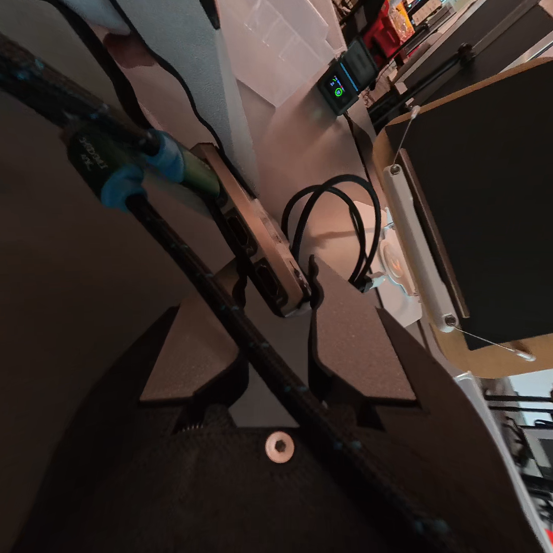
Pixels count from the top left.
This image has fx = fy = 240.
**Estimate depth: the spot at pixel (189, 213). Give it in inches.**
7.6in from the camera.

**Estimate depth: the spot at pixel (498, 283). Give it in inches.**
10.5in from the camera.

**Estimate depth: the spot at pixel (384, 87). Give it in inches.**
147.0in from the camera.

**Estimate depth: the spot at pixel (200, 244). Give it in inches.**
7.5in from the camera.

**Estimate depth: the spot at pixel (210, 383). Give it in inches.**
2.6in from the camera.

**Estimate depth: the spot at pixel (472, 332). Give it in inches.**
10.5in from the camera.

